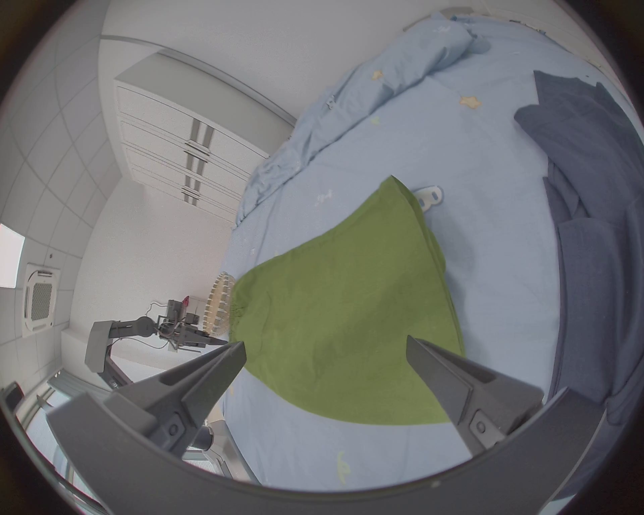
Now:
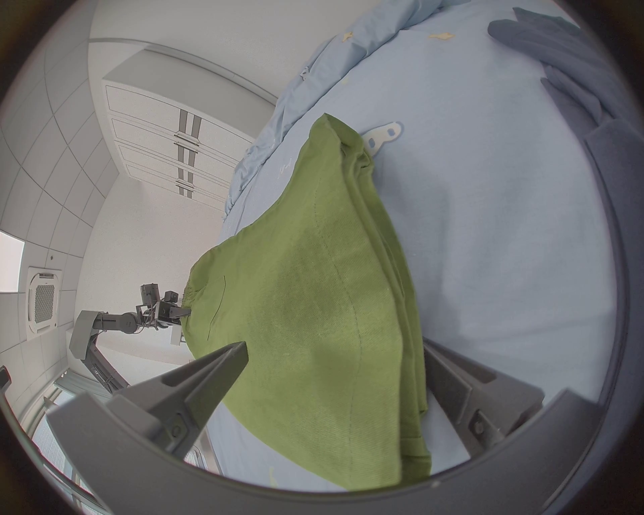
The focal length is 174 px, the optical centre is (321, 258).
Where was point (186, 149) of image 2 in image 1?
[196, 158]
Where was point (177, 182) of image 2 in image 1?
[183, 189]
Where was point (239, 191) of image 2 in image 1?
[254, 205]
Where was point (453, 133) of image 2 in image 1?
[479, 212]
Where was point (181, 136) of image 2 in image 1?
[191, 145]
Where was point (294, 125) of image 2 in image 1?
[321, 152]
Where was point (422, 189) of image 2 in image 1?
[459, 248]
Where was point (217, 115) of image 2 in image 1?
[231, 128]
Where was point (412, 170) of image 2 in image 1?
[452, 234]
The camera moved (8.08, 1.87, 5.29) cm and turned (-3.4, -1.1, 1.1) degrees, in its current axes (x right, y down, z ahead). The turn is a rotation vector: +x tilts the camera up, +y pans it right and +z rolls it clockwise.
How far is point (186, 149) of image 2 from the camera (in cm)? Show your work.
Match in image 1: (196, 158)
Lens distortion: too large to triangulate
Estimated depth ≈ 115.0 cm
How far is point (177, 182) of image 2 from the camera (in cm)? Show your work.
Match in image 1: (183, 189)
Lens distortion: too large to triangulate
Estimated depth ≈ 164.2 cm
